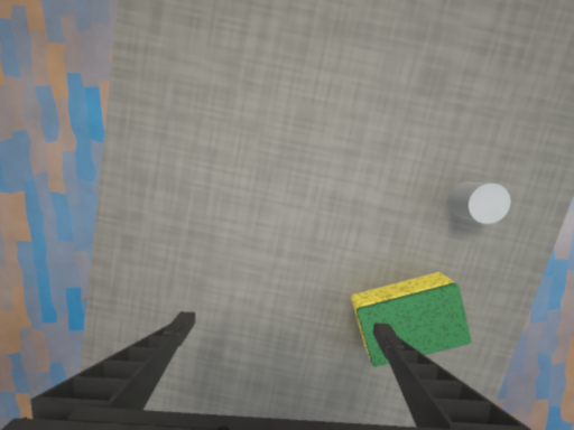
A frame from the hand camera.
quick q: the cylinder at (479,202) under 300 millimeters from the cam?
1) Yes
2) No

1)

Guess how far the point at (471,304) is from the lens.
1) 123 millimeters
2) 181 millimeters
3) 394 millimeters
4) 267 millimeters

4)

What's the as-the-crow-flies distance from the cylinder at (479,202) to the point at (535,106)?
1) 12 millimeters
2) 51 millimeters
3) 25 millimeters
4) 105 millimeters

4)

